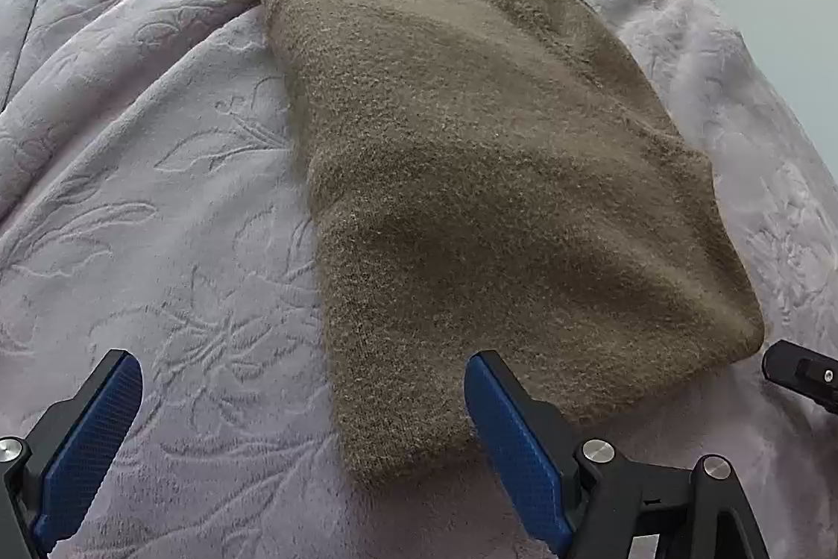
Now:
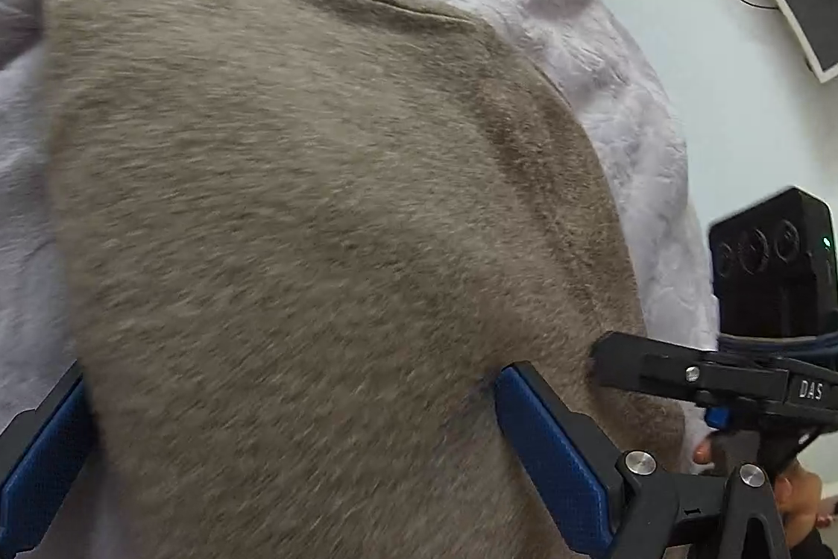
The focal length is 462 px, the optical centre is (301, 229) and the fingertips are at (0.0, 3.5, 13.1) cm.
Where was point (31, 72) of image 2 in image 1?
[251, 15]
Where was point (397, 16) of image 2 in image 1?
out of view
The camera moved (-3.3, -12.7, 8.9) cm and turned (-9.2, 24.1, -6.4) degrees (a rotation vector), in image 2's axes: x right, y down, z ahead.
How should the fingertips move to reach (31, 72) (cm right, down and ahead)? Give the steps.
Match in image 1: (251, 15)
Lens distortion: too large to triangulate
Estimated depth ≈ 11.1 cm
Right of the camera ≈ -7.8 cm
Down from the camera ≈ -4.5 cm
From the fingertips = (right, down, depth) - fingertips = (-7.8, -4.5, 11.1) - (0.0, 3.5, 13.1) = (-7.8, -8.0, -2.0) cm
Between the fingers? no
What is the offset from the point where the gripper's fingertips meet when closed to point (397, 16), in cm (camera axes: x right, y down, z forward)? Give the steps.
Match in image 1: out of view, so can't triangulate
Estimated depth ≈ 15.0 cm
Right of the camera ≈ 3.4 cm
Down from the camera ≈ -7.6 cm
From the fingertips = (right, down, depth) - fingertips = (3.4, -7.6, 15.0) - (0.0, 3.5, 13.1) = (3.4, -11.1, 1.9) cm
Between the fingers? no
